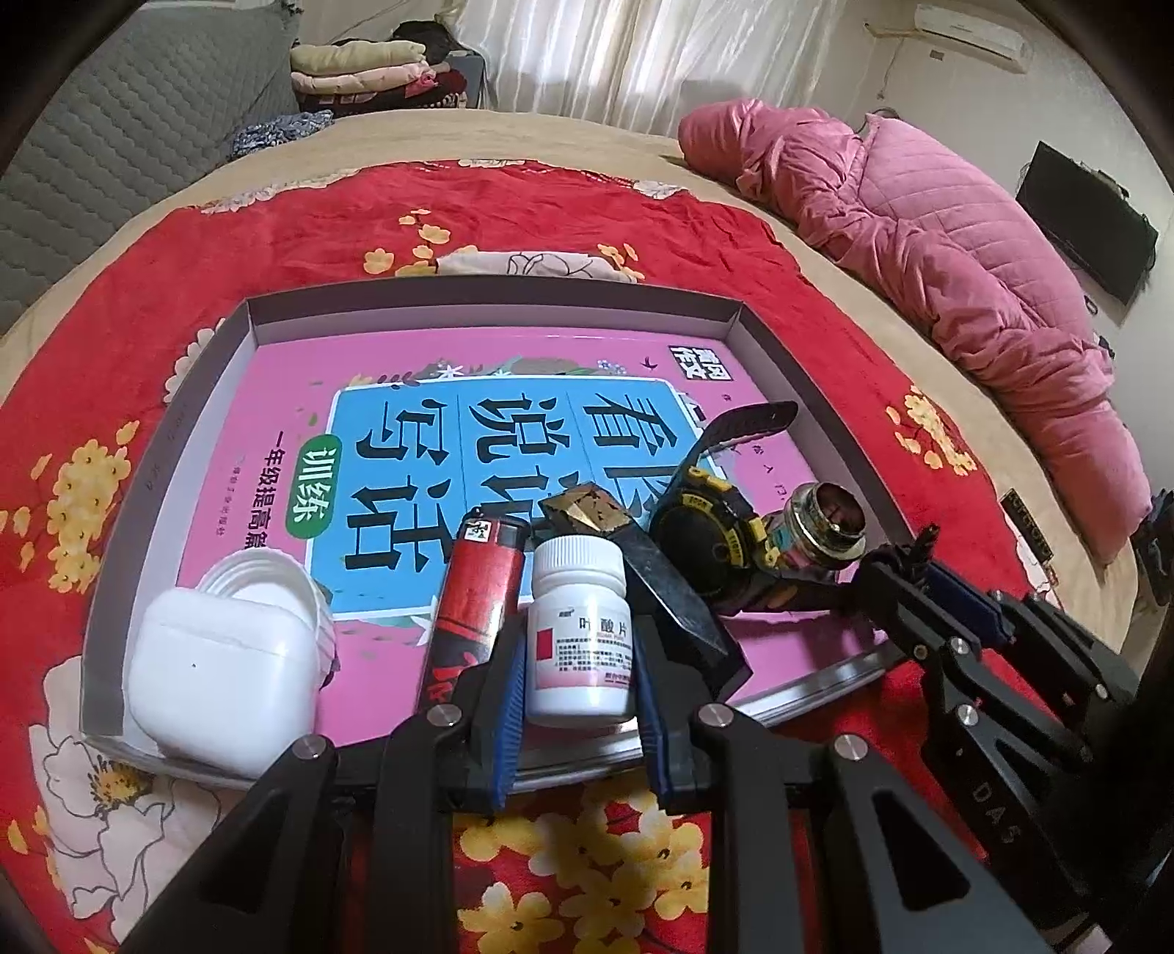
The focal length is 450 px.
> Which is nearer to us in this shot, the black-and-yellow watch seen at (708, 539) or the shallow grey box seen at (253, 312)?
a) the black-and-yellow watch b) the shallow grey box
a
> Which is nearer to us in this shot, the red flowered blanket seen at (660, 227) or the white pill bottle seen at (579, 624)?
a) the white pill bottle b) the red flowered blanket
a
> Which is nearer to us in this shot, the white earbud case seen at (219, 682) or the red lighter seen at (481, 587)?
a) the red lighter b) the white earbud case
b
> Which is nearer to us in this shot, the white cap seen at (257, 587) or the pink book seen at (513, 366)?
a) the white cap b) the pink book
a
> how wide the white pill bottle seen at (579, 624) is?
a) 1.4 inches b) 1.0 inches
b
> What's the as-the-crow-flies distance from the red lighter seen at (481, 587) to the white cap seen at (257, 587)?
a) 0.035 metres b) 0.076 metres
b
